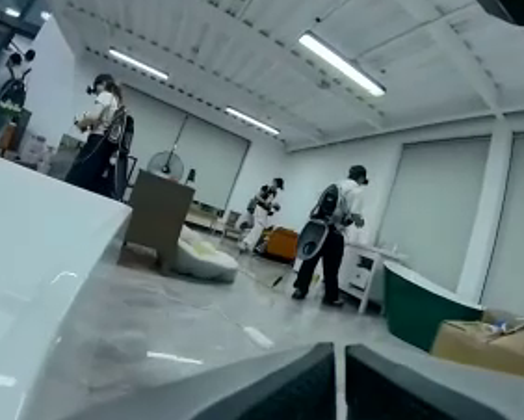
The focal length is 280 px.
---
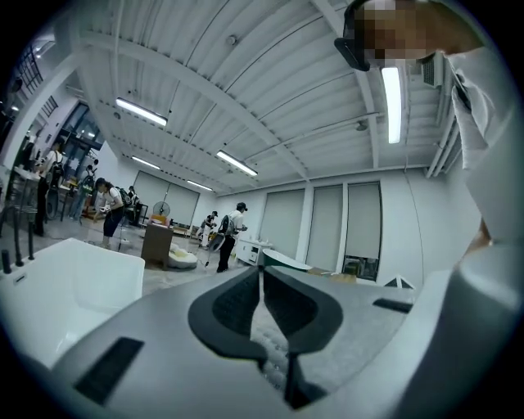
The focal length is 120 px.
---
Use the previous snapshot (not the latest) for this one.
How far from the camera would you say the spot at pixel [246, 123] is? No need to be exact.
5.8 metres.
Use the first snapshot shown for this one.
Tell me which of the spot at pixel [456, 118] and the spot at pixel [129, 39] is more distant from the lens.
The spot at pixel [129, 39].
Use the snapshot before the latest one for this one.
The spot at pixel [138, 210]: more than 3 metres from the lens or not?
No.
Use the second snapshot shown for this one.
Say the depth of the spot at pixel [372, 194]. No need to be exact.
2.3 metres.
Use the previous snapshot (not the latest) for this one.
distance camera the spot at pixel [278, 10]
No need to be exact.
2.8 metres.
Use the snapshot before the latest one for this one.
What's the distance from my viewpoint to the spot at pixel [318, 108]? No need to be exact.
4.9 metres.
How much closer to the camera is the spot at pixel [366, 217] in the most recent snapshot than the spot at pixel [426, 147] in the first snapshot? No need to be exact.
1.4 metres.
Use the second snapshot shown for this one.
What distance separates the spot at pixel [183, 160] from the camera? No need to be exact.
3.8 metres.
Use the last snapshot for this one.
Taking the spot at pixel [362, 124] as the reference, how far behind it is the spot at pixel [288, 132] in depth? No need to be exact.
1.0 metres.
